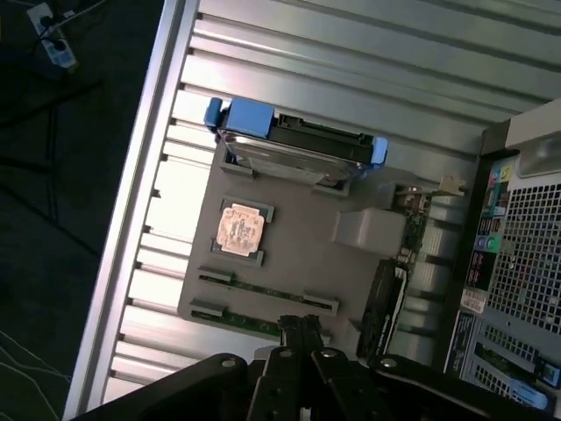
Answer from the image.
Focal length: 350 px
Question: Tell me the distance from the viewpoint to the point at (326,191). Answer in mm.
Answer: 329 millimeters, roughly.

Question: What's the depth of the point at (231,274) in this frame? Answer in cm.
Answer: Close to 35.3 centimeters.

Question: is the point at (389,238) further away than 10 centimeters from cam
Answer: Yes

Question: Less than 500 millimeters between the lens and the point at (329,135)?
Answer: Yes

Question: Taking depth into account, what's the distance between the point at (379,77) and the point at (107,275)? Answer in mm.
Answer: Roughly 366 millimeters.

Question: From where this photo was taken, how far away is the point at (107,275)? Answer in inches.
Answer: It's 14.5 inches away.

